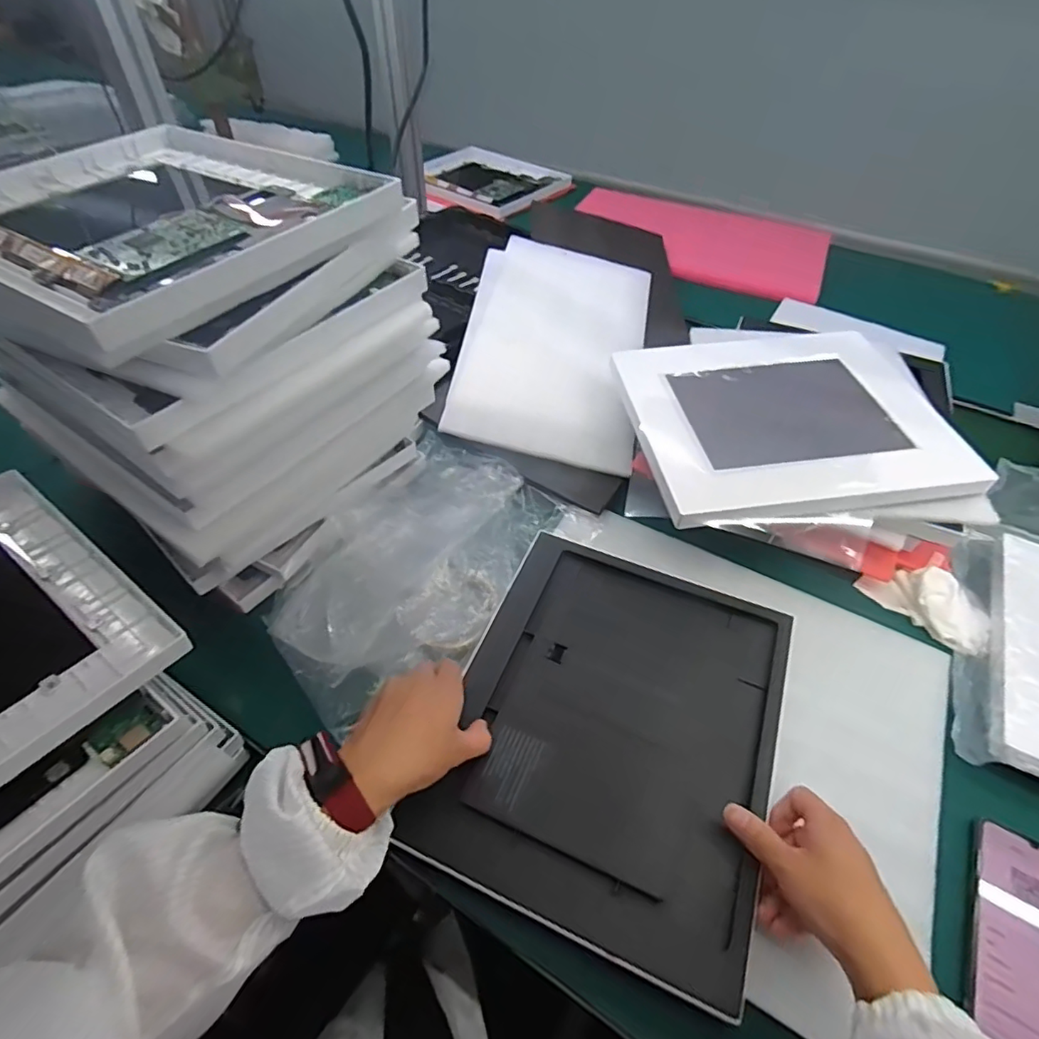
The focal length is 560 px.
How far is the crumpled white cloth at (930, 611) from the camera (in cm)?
54.7
